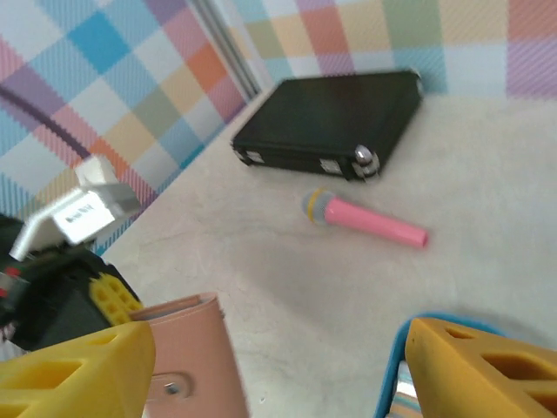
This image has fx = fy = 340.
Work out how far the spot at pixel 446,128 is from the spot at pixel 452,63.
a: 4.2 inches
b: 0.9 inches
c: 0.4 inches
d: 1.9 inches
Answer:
a: 4.2 inches
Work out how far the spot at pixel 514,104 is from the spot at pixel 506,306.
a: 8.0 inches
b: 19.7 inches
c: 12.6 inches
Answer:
c: 12.6 inches
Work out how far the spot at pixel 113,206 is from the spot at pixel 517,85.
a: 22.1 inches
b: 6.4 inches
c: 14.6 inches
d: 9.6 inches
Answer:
a: 22.1 inches
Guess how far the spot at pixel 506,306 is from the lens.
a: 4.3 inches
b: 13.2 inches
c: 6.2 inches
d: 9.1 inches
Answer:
b: 13.2 inches
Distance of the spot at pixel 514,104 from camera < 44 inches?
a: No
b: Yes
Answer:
b: Yes
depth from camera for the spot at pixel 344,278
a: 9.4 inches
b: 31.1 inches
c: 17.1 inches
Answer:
c: 17.1 inches
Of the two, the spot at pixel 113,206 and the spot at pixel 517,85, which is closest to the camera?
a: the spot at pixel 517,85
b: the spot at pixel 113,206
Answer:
b: the spot at pixel 113,206
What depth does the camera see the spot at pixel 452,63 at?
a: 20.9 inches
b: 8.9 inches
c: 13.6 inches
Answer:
a: 20.9 inches
